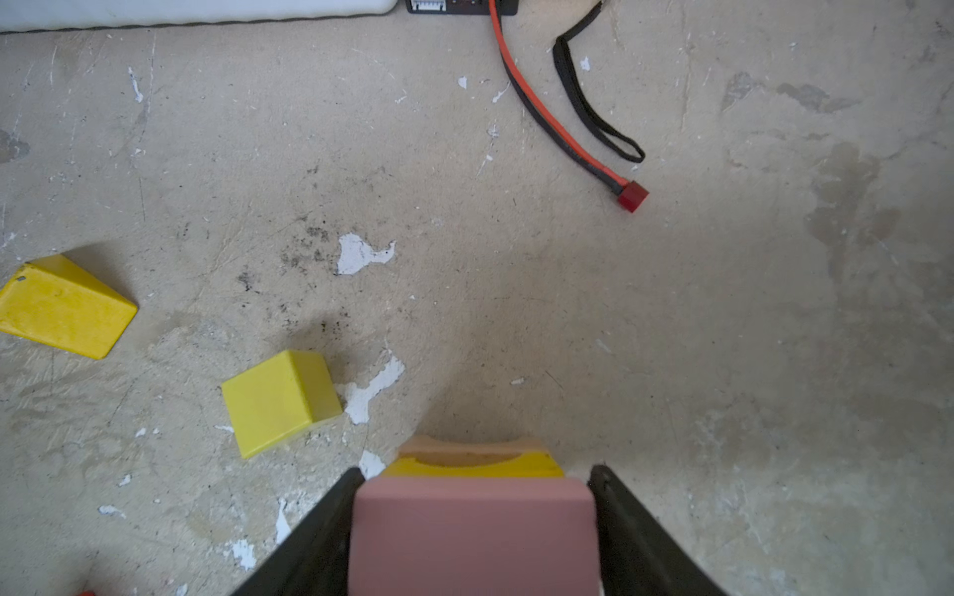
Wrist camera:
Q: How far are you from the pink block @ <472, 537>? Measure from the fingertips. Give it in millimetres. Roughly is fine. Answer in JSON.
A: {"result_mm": 14}
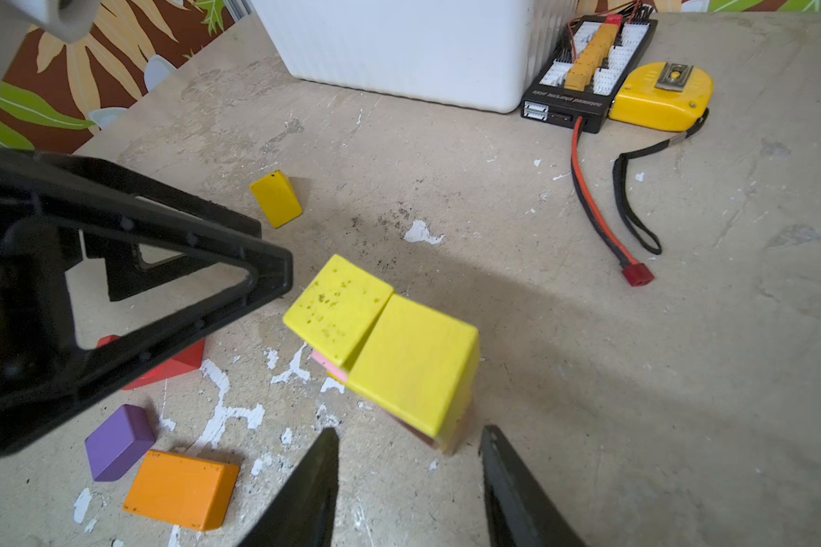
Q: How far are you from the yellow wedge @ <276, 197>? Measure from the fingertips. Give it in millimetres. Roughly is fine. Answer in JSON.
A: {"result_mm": 245}
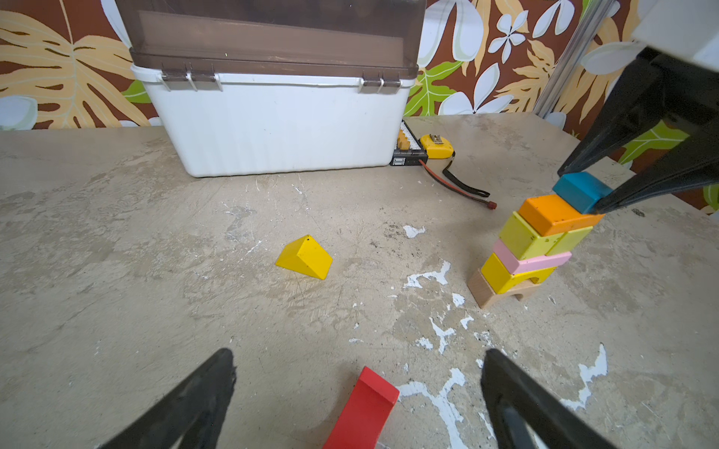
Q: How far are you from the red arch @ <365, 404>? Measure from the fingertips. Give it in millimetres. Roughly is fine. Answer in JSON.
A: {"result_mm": 116}
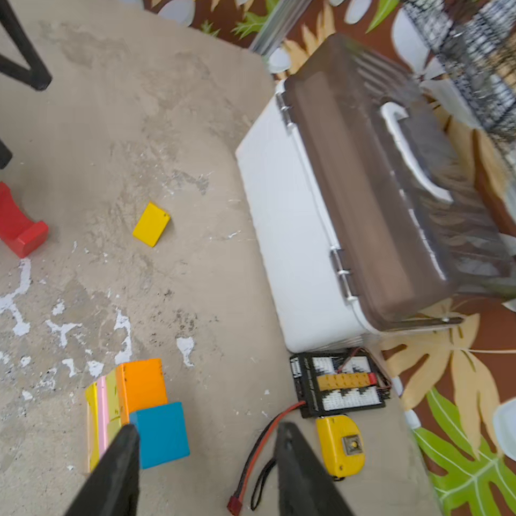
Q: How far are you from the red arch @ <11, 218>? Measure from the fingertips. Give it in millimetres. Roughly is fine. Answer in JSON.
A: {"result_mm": 326}
